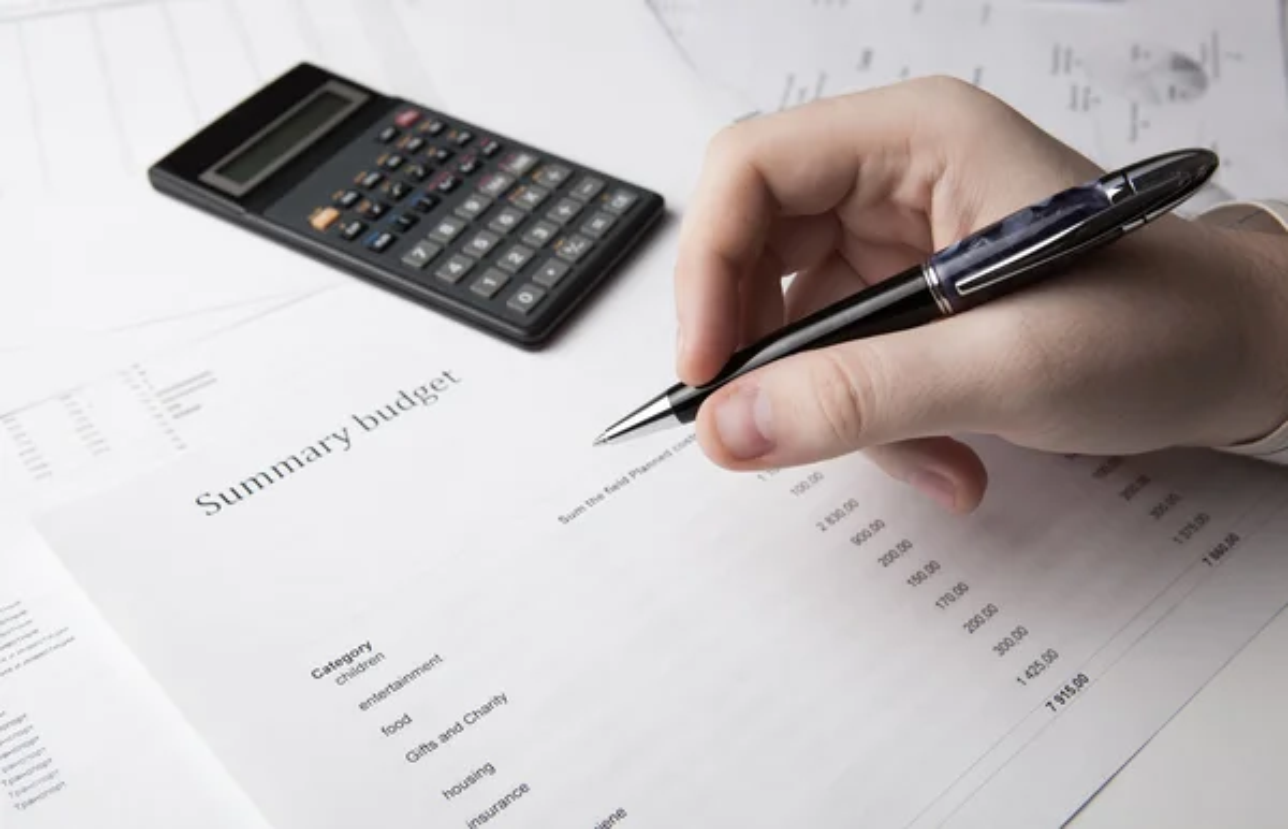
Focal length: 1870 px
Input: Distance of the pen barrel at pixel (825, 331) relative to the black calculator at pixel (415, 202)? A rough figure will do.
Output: I'd say 13 cm.
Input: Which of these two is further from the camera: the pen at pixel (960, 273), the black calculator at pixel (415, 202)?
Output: The black calculator is more distant.
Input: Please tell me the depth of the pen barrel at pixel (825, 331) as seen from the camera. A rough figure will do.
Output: That's 37 cm.
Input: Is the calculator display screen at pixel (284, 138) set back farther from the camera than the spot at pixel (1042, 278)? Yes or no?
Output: yes
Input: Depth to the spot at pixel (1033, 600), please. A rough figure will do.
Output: Looks like 38 cm.
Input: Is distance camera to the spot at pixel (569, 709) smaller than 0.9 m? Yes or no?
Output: yes
